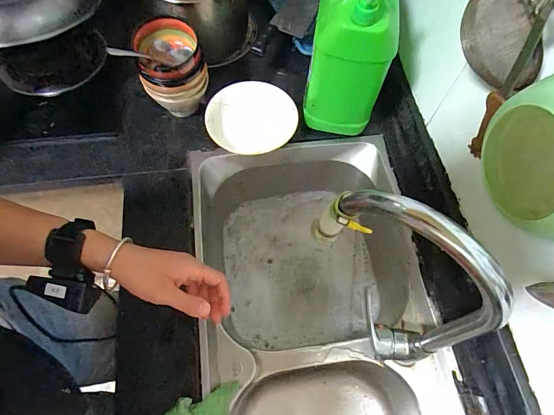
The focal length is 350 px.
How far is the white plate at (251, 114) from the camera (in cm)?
71.1
